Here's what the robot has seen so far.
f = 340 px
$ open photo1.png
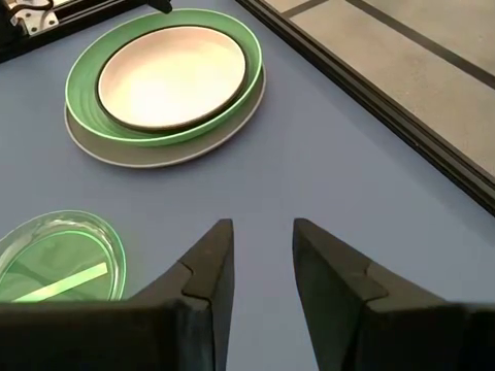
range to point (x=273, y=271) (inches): 12.1
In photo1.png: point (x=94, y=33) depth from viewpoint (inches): 21.6
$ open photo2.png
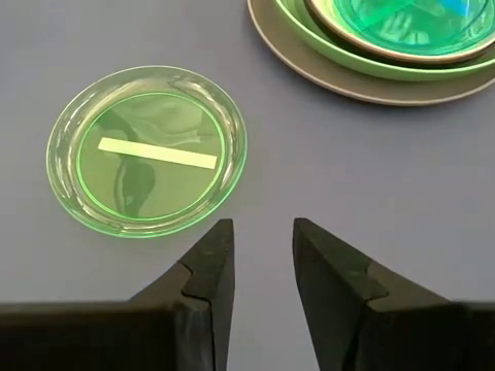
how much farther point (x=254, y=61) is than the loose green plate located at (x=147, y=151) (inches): 1.9
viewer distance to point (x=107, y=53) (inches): 12.4
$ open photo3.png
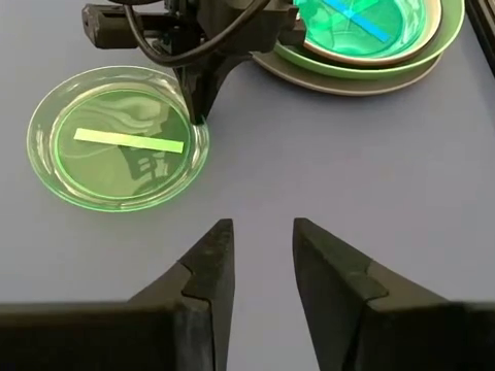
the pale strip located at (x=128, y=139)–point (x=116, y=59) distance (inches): 4.1
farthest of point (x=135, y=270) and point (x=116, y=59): point (x=116, y=59)
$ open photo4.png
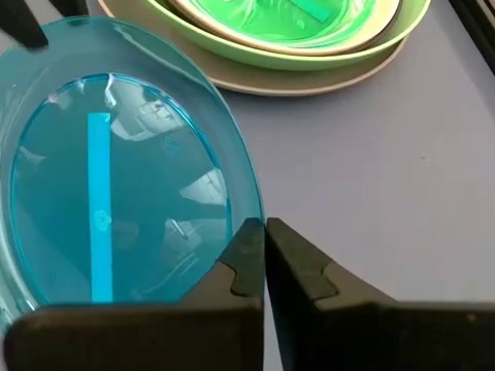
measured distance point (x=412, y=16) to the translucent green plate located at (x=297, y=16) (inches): 3.1
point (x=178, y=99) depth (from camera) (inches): 5.0
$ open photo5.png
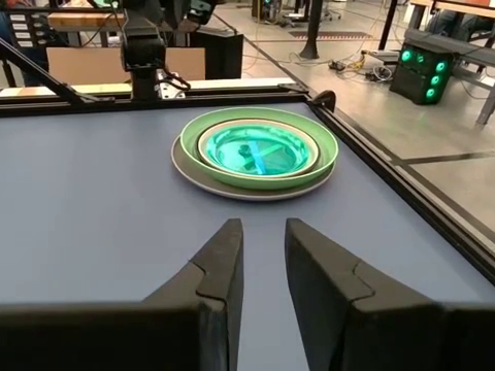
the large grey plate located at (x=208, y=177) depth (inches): 18.7
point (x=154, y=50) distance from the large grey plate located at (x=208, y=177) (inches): 13.6
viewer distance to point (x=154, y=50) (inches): 26.1
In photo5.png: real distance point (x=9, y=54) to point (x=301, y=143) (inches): 22.8
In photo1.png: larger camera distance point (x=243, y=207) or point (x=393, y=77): point (x=393, y=77)
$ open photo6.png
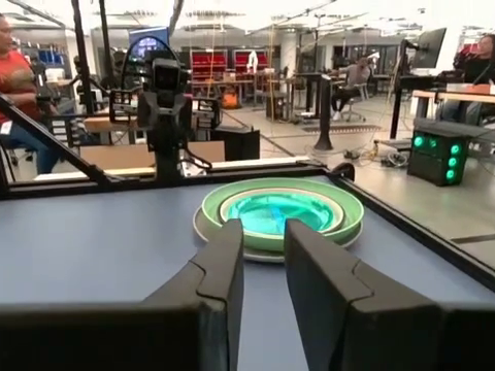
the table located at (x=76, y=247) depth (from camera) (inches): 18.7
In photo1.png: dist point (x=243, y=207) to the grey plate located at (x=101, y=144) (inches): 7.3
